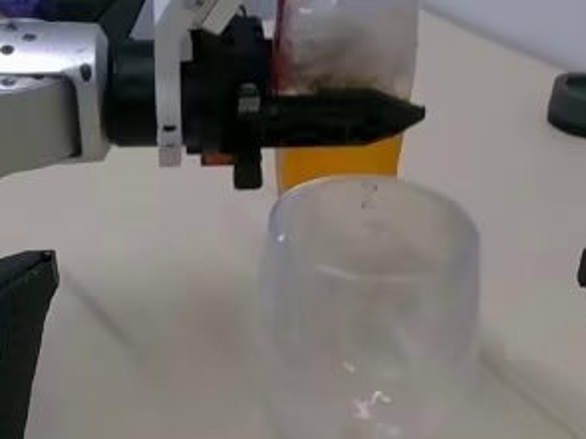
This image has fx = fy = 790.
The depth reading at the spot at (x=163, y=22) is 12.3in.
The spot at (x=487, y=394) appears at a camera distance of 15.9in.
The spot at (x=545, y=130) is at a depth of 26.6in.
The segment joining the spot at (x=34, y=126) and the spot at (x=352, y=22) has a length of 5.4in.
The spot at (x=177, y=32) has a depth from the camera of 12.4in.
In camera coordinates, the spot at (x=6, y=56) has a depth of 12.1in.
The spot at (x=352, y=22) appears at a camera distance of 12.6in.
